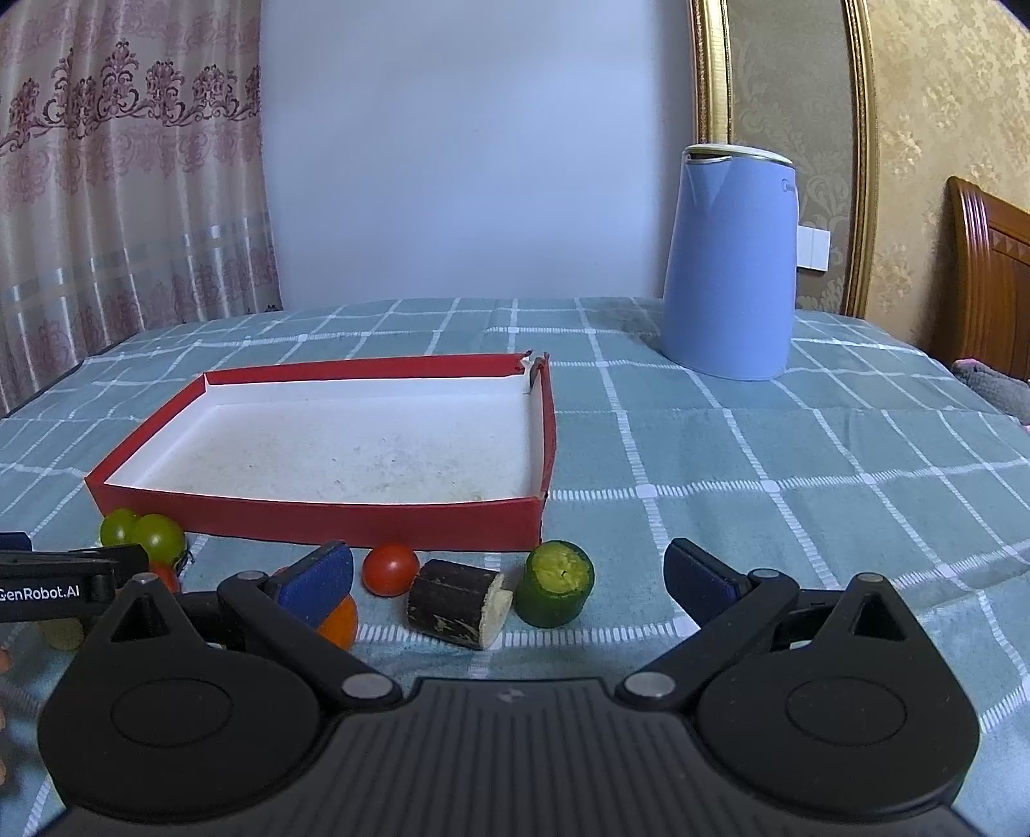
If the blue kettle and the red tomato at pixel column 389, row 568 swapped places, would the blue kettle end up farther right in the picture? no
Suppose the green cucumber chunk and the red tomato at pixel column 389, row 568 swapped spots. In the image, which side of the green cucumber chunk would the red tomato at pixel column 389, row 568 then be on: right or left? right
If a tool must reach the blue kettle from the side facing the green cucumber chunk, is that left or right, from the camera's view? left
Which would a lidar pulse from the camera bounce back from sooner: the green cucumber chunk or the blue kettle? the green cucumber chunk
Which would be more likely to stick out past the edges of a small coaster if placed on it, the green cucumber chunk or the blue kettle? the blue kettle
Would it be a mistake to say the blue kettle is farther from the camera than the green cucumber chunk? no
